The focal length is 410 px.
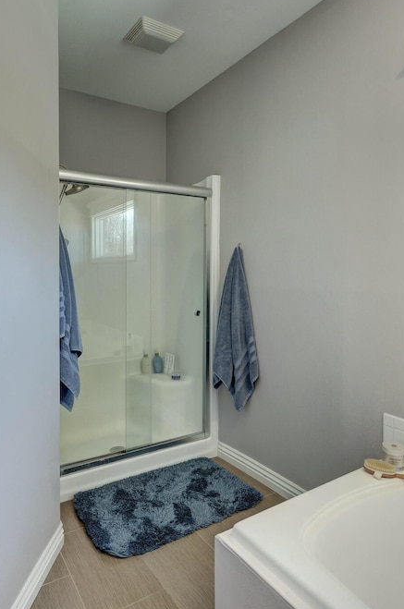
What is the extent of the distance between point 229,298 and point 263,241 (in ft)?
1.44

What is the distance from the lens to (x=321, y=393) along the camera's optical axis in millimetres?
2061

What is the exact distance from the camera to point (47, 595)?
1.71m

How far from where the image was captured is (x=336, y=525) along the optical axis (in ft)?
4.41

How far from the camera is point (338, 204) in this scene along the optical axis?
6.21 feet

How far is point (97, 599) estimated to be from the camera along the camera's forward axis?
1.69 meters

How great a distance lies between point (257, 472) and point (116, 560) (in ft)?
3.09

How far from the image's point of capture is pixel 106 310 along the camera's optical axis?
2598mm

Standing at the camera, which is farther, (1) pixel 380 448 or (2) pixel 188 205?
(2) pixel 188 205

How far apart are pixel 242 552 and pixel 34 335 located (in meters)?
1.03

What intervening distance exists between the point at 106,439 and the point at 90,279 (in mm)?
993

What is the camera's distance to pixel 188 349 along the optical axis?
2921 millimetres

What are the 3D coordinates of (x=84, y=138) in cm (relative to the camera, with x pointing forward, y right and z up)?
(294, -85, 122)

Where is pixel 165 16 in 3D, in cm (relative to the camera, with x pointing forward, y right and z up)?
(202, -19, 150)

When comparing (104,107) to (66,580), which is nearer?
(66,580)

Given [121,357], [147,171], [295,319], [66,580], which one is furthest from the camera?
[147,171]

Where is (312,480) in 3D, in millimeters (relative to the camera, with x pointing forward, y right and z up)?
(2147, 567, -884)

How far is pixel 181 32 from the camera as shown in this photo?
2.15 m

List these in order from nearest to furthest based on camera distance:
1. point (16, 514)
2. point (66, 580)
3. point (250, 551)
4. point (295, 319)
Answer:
point (250, 551), point (16, 514), point (66, 580), point (295, 319)

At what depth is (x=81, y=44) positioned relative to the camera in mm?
2272

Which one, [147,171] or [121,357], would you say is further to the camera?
[147,171]

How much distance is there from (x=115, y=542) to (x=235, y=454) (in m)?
0.97

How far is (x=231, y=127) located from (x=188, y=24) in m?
0.64
